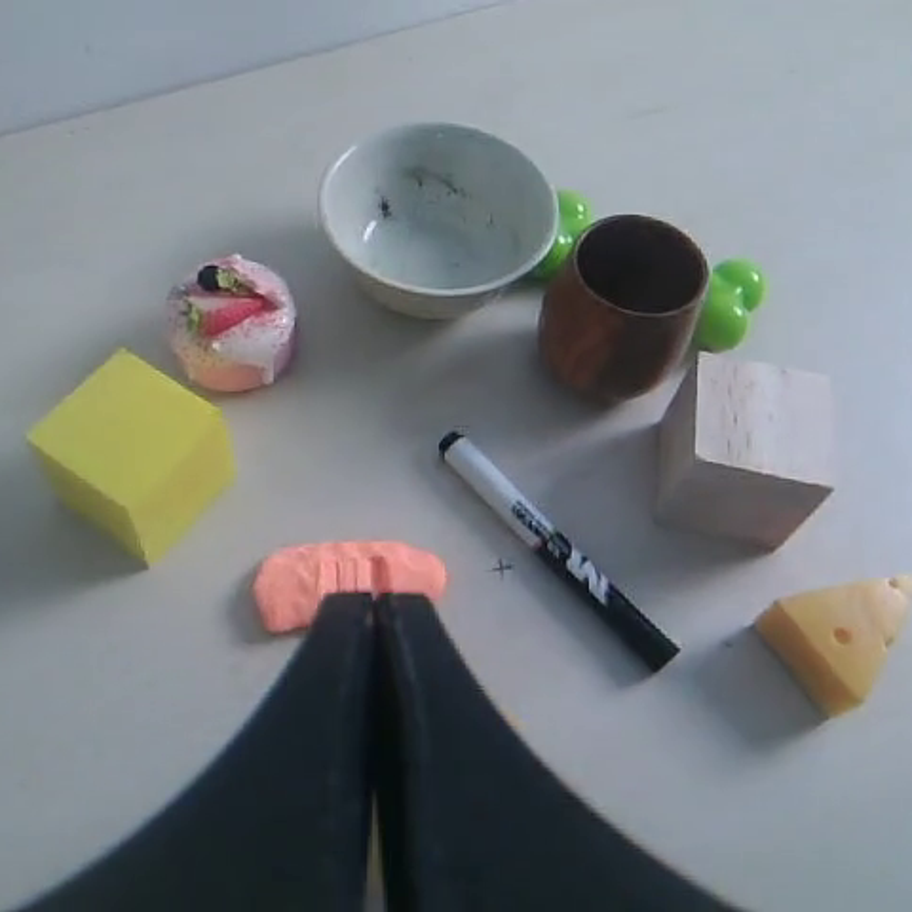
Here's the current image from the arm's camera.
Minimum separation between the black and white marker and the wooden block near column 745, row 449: 45 mm
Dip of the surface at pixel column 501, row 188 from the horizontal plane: 66 degrees
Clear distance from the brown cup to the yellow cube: 163 mm
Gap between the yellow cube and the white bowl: 103 mm
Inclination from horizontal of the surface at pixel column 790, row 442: 0 degrees
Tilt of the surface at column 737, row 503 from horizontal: 90 degrees
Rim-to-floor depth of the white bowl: 48 mm
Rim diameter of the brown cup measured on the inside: 61 mm
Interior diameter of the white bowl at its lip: 118 mm
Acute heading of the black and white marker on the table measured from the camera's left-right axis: 47 degrees
